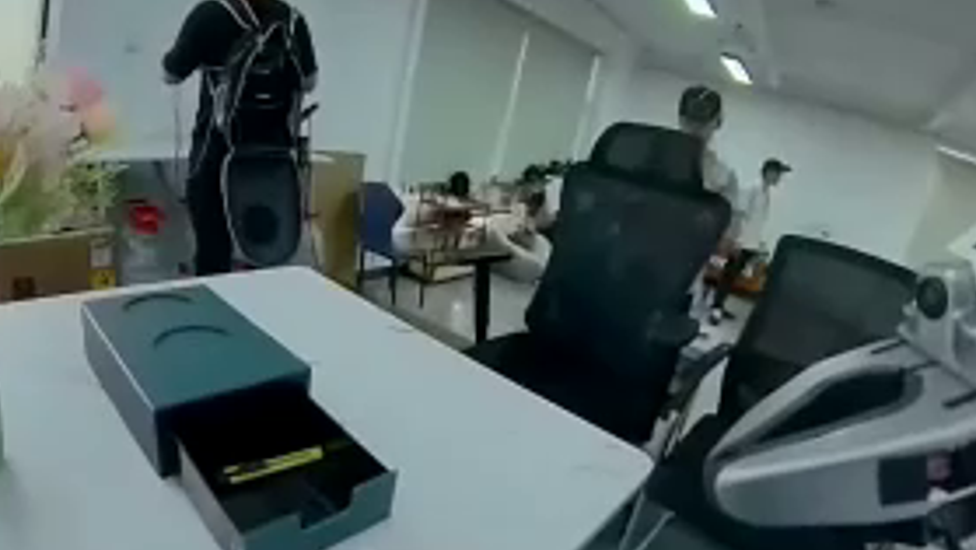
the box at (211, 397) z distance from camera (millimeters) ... 407
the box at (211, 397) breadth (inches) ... 6.1
